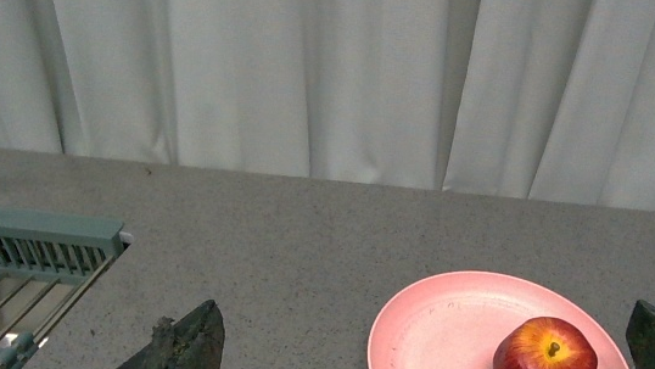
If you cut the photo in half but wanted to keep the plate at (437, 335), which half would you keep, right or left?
right
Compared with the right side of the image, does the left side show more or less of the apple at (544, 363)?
less
